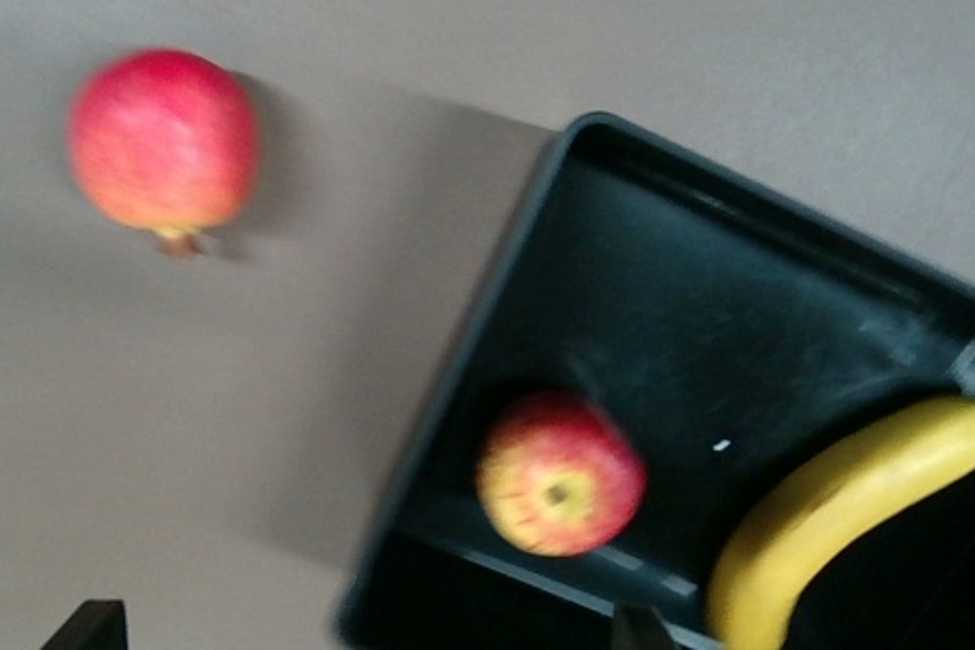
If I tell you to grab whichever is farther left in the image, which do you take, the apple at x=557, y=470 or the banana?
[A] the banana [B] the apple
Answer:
B
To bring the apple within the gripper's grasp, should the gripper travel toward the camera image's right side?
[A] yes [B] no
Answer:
A
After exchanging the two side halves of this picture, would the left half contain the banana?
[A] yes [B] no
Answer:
A
